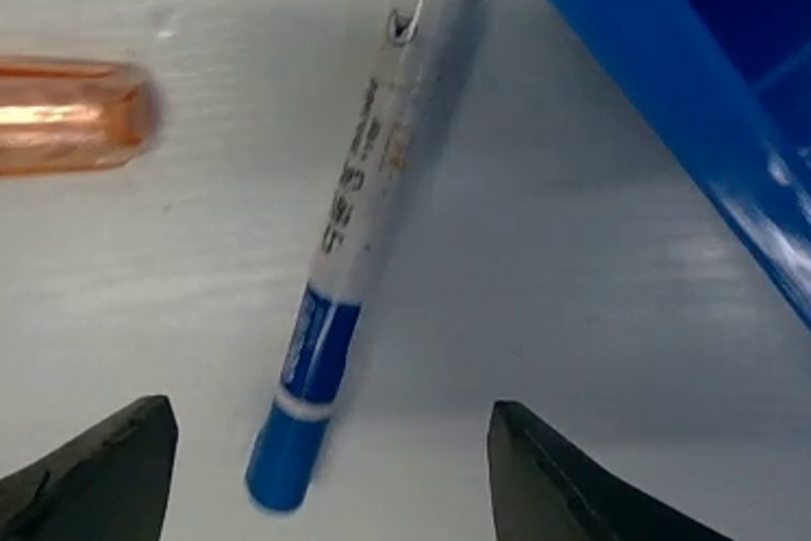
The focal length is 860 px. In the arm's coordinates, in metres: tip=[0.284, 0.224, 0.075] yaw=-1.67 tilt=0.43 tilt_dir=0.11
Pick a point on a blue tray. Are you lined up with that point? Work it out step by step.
Blue tray: at (668, 103)
Going straight down, the gripper lands at: (357, 302)
Error right in the image ≈ 0.044 m
Error up in the image ≈ 0.062 m
Image right, in the arm's axes = (cos(yaw), sin(yaw)) = (cos(-1.67), sin(-1.67)) = (-0.099, -0.995)
Image up, in the arm's axes = (-sin(yaw), cos(yaw)) = (0.995, -0.099)
Move = error right * image right + error up * image up = 0.044 * (-0.099, -0.995) + 0.062 * (0.995, -0.099) = (0.057, -0.050) m
Target = tip + move = (0.284, 0.224) + (0.057, -0.050) = (0.341, 0.174) m
Distance to move = sqrt(0.057^2 + (-0.050)^2) = 0.076 m
Lined up (within 0.02 m)? 0.076 >= 0.02, so no
